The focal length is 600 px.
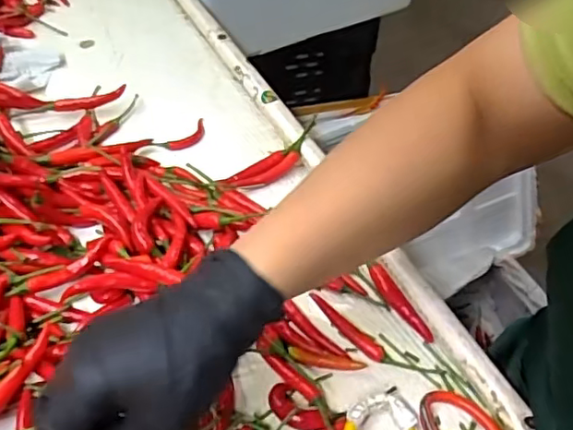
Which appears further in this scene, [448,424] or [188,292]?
[448,424]

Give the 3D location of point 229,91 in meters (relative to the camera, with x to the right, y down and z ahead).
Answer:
(-0.060, -0.128, 0.622)

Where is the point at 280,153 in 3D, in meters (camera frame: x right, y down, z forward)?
(-0.005, -0.054, 0.528)

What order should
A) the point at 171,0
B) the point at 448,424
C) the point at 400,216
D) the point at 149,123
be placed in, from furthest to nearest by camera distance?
the point at 171,0, the point at 149,123, the point at 448,424, the point at 400,216

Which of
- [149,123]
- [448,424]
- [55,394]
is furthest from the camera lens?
[149,123]

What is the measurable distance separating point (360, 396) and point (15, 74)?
0.478 meters

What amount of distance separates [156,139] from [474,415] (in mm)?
369

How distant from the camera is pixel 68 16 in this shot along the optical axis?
714mm

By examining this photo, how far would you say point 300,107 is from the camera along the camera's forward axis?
46.88 inches

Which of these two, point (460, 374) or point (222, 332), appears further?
point (460, 374)

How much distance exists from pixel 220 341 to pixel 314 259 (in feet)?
0.217

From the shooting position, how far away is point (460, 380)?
1.306 ft

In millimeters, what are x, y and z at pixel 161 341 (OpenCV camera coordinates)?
(-57, 58, 270)

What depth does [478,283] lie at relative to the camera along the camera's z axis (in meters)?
1.307

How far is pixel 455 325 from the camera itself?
0.404 meters

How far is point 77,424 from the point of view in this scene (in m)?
0.263

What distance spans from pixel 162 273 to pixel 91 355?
140mm

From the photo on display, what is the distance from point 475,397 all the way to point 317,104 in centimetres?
90.1

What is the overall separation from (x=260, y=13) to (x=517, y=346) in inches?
26.21

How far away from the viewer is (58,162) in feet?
1.642

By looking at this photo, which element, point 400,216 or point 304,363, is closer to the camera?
point 400,216

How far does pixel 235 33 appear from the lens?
3.099 ft

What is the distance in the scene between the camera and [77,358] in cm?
27.0
